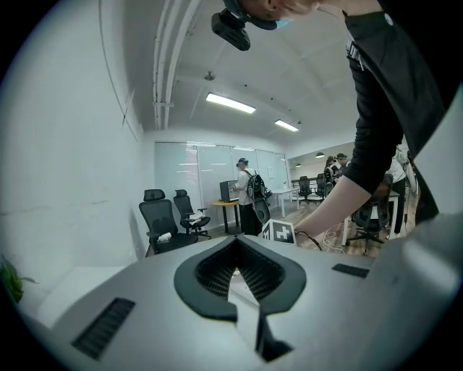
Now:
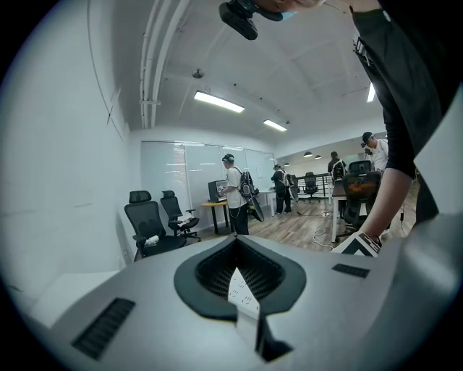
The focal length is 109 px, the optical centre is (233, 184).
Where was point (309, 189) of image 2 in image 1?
[320, 191]
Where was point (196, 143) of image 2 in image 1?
[208, 143]
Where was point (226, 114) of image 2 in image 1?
[237, 115]
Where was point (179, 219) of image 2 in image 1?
[191, 217]
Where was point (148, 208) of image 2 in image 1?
[162, 206]
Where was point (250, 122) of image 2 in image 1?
[261, 122]
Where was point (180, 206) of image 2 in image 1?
[192, 204]
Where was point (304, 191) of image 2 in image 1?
[316, 193]
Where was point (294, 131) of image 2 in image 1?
[305, 131]
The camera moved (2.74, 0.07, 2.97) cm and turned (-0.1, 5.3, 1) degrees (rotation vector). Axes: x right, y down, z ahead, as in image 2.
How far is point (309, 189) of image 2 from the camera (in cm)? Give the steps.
Same point in image 1: (320, 191)
Lens distortion: too large to triangulate
Estimated depth ≈ 420.6 cm
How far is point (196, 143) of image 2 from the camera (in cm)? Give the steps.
Same point in image 1: (208, 143)
Lens distortion: small
With the camera's turn undone = (208, 143) rotated by (0.1, -5.3, -1) degrees = (196, 142)
Shift in y = 142 - 143 = -1 px, too small to triangulate
Estimated depth ≈ 286.3 cm
